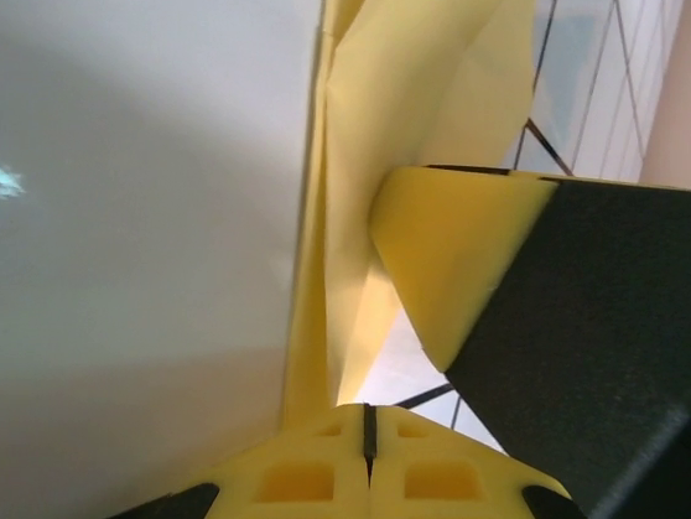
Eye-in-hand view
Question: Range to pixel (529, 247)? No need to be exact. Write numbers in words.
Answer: Three inches.

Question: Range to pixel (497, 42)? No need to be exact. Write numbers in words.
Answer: Five inches.

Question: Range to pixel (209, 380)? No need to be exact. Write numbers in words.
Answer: Three inches.

